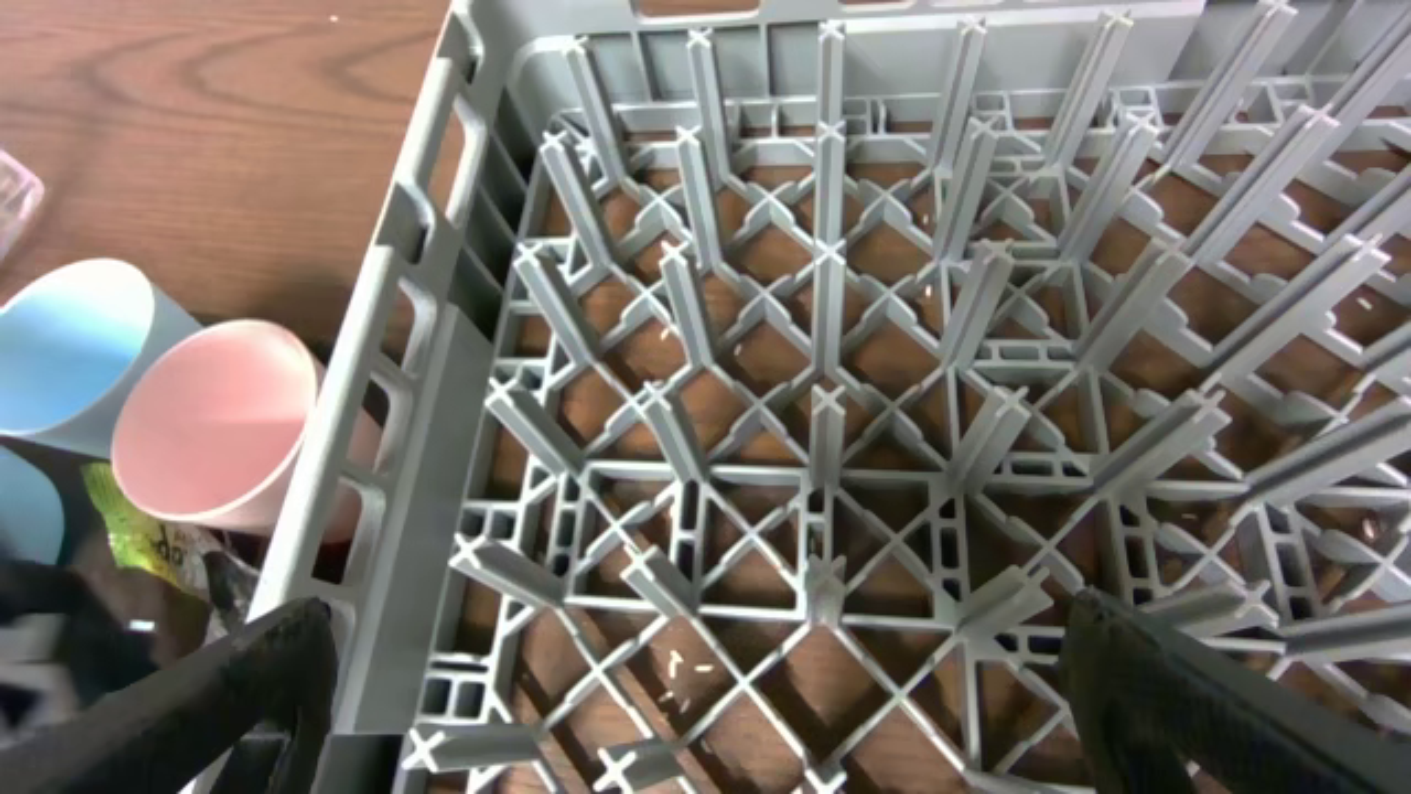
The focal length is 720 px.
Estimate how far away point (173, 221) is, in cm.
41.8
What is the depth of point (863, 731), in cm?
24.6
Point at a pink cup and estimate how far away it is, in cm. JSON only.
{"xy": [217, 409], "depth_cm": 25.5}
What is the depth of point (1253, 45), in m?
0.28
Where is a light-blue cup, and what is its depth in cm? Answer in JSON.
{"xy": [91, 323], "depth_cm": 30.1}
